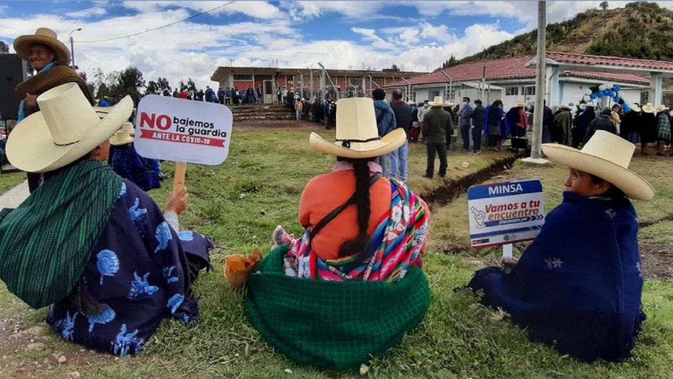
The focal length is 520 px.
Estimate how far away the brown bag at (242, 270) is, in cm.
329.1
